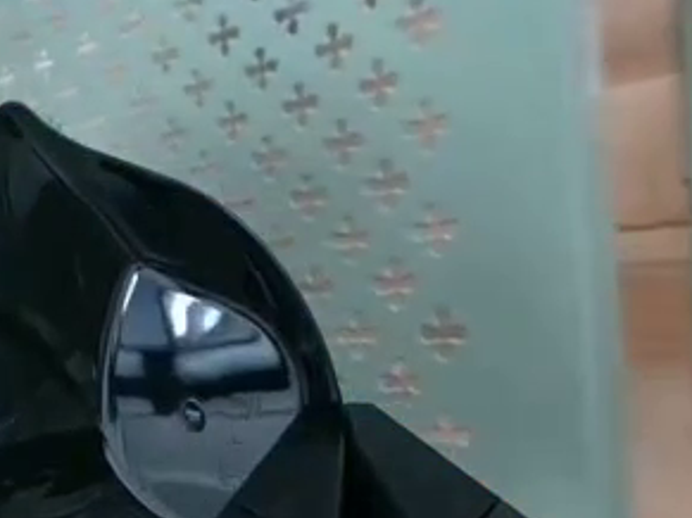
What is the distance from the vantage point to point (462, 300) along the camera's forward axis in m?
0.119

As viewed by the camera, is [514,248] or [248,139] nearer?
[514,248]

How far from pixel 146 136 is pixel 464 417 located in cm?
8.7

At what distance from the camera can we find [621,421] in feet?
0.369

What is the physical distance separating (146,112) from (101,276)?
0.155 ft

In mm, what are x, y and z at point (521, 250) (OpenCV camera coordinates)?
(25, -1, 113)

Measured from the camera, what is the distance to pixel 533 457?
11.3cm

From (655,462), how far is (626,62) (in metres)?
0.126

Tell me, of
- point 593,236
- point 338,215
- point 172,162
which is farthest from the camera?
point 172,162

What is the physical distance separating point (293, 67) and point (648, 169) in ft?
0.505

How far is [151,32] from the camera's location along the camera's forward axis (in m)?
0.155

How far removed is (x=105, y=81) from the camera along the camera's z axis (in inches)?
6.47

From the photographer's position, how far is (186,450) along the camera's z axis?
4.60 inches

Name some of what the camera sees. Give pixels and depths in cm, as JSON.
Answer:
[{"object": "plate", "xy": [108, 407], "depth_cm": 12.4}]

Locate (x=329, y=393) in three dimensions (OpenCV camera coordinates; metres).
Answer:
(-0.003, 0.019, 0.109)

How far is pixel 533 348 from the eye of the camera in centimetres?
11.3

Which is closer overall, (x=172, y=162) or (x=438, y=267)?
(x=438, y=267)

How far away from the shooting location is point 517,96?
0.370ft
